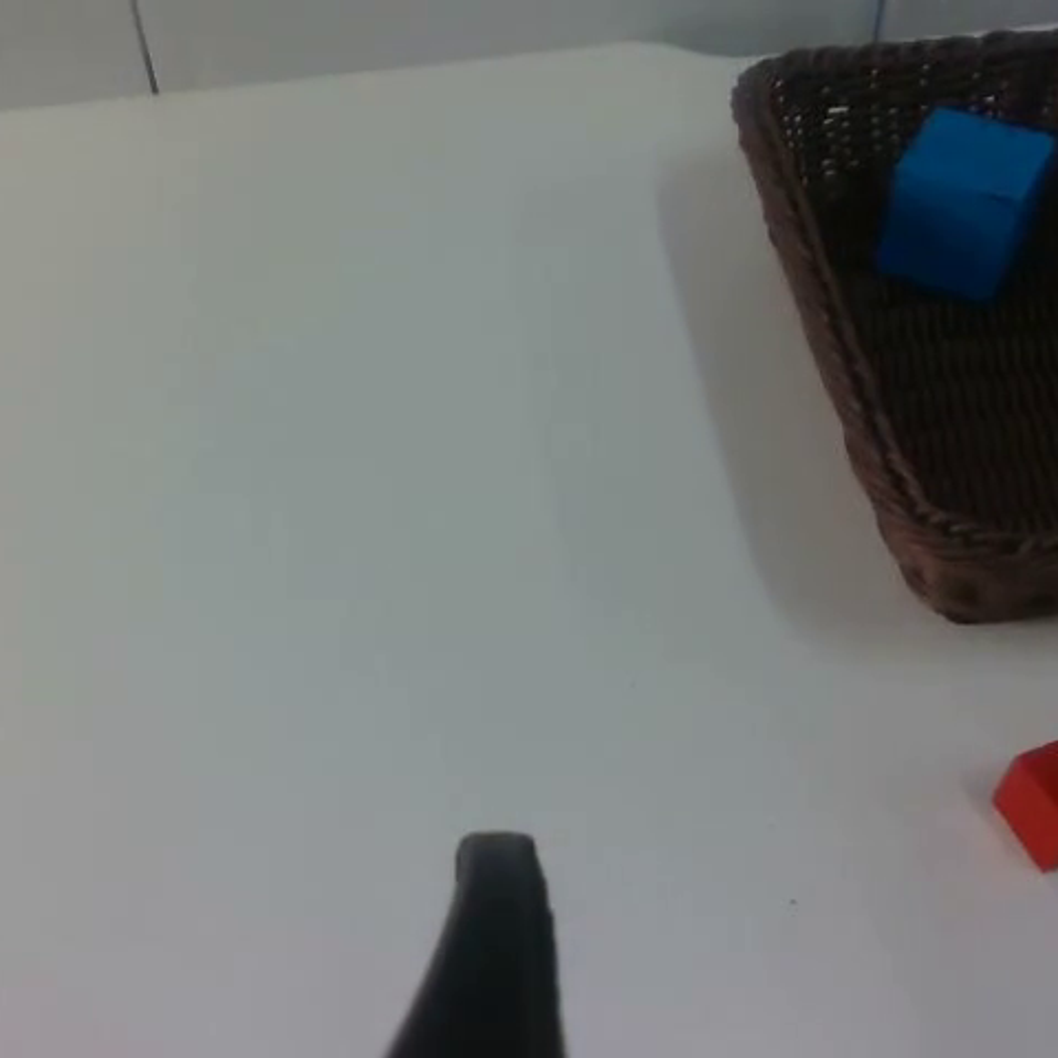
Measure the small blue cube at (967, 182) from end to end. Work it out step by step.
Real size ~ 6.9 cm
Endpoints: (934, 287), (988, 119)
Apparent size = sqrt((988 - 934)**2 + (287 - 119)**2) = 176 px
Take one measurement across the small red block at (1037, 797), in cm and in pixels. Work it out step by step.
Real size ~ 3.6 cm
Endpoints: (1037, 750), (1037, 865)
Apparent size = 865 - 750 = 115 px
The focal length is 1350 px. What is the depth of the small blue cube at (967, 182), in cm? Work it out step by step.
Depth = focal length * real size / apparent size = 1350 * 6.9 / 176 = 52.9 cm
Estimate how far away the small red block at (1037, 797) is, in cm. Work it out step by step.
Depth = focal length * real size / apparent size = 1350 * 3.6 / 115 = 42.3 cm
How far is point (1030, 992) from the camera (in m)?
0.394
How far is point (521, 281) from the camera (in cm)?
62.1
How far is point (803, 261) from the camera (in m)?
0.502
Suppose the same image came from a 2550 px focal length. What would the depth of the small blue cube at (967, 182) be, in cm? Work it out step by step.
Depth = focal length * real size / apparent size = 2550 * 6.9 / 176 = 100.0 cm
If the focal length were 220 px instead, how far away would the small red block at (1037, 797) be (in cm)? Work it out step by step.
Depth = focal length * real size / apparent size = 220 * 3.6 / 115 = 6.9 cm
